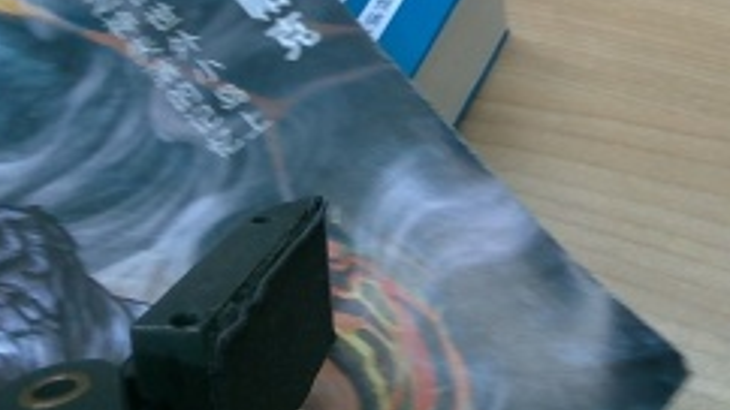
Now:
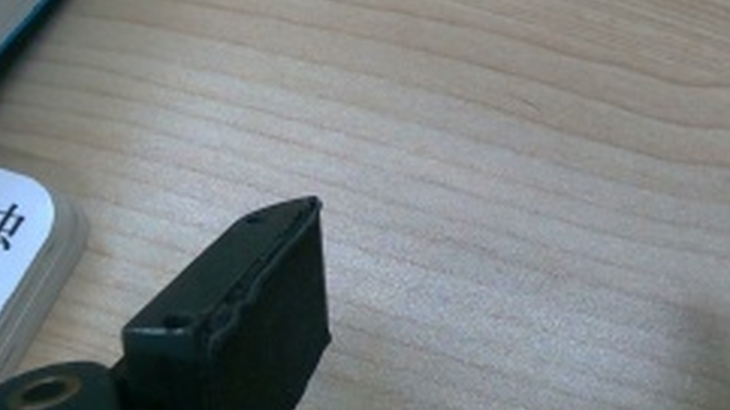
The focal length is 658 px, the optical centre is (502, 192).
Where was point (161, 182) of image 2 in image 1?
hidden
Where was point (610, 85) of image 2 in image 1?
out of view
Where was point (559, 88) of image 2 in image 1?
out of view
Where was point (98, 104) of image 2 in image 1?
hidden
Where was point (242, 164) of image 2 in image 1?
[612, 263]
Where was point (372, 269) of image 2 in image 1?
out of view
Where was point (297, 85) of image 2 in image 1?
[647, 200]
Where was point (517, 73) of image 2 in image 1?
out of view
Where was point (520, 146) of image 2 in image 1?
out of view
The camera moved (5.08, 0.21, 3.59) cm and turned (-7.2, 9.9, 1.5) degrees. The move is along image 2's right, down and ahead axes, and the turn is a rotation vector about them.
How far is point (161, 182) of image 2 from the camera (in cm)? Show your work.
Match in image 1: hidden, so can't triangulate
Depth: about 12.9 cm
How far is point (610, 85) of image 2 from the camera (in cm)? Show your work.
Match in image 1: out of view, so can't triangulate
Depth: about 13.9 cm
